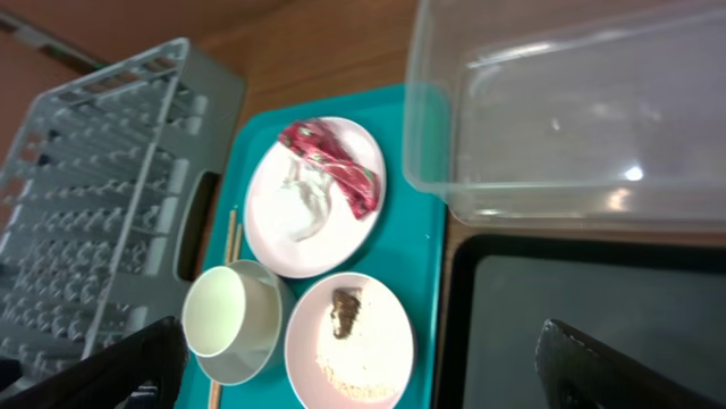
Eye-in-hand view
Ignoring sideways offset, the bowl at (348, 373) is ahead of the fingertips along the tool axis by 7 inches.
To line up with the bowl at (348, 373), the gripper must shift left.
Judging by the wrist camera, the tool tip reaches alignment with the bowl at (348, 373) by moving down.
